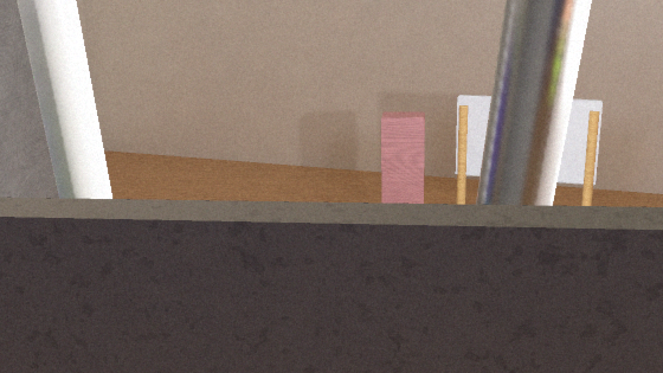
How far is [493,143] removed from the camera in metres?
0.743

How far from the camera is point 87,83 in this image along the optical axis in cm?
98.1

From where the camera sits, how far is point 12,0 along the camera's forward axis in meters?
2.121

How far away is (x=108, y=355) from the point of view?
29.4 cm

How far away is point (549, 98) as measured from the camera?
70.5cm

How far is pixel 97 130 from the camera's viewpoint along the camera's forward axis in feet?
3.320

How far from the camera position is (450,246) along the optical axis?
263mm

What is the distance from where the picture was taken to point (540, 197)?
0.747m

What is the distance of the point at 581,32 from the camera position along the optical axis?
2.276 ft
